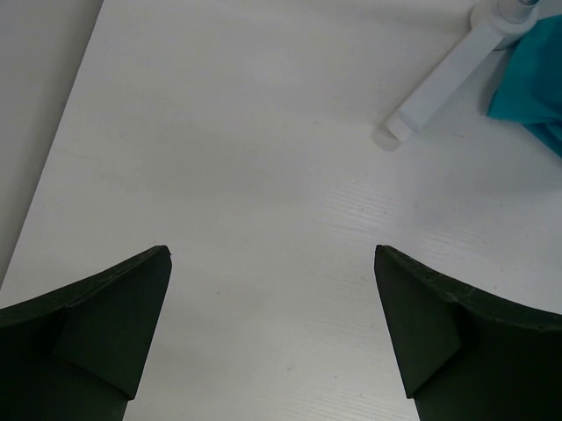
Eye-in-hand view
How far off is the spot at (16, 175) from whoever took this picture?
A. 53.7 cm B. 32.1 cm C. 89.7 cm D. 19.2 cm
B
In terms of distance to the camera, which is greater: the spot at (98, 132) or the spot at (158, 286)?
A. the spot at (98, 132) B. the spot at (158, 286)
A
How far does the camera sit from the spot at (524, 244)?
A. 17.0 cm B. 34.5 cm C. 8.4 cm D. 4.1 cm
B
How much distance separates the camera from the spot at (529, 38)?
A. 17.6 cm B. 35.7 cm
B
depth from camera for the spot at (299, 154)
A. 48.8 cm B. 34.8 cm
B
